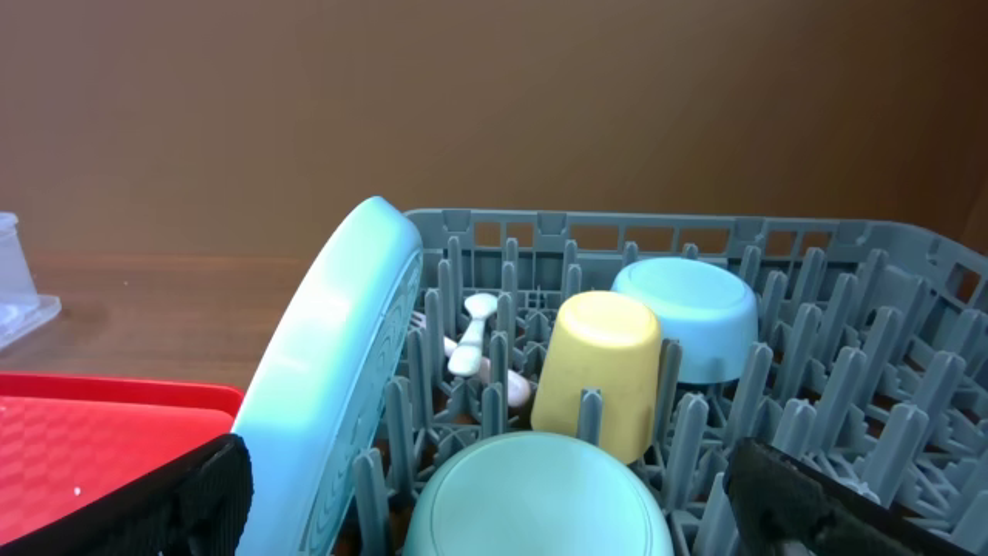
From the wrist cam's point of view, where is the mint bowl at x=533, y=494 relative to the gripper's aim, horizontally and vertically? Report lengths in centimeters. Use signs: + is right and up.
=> (1.7, -8.4)
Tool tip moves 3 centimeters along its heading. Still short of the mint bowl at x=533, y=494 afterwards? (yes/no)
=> yes
